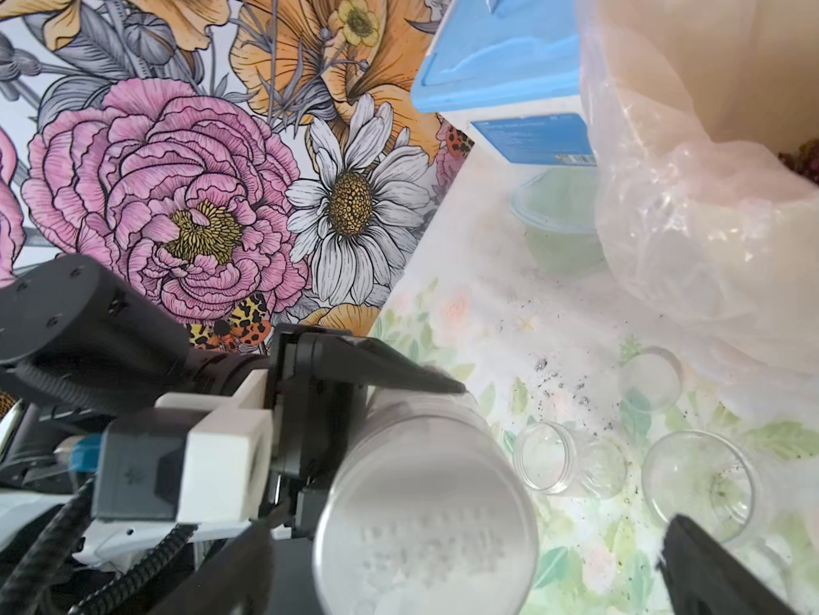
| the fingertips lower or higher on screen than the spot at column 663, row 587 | higher |
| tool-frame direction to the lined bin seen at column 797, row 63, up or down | up |
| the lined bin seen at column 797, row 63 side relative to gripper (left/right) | right |
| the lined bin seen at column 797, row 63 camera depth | 29.2 cm |
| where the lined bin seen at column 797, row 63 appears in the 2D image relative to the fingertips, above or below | above |
